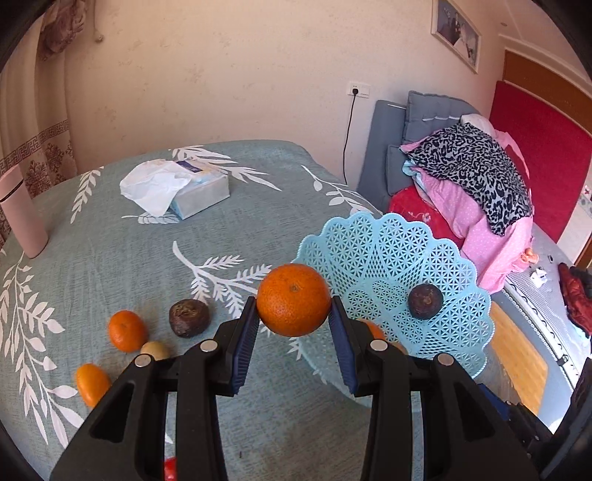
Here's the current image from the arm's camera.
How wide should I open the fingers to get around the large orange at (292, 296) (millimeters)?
36
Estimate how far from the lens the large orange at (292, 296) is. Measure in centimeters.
10.2
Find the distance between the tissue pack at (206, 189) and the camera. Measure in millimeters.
307
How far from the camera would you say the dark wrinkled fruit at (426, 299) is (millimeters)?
205
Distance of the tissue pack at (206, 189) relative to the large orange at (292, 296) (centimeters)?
26.2
